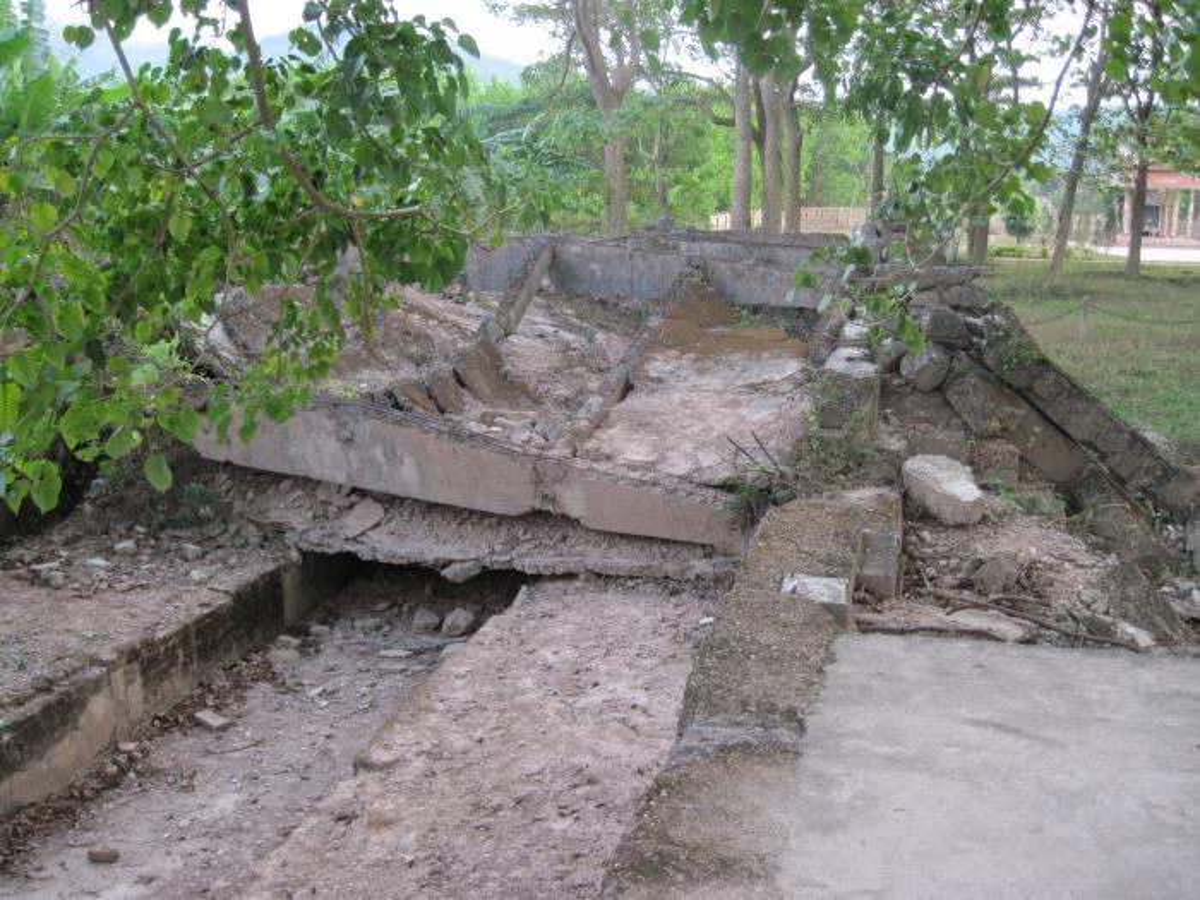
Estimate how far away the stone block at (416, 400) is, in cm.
878.9
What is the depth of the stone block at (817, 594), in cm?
441.8
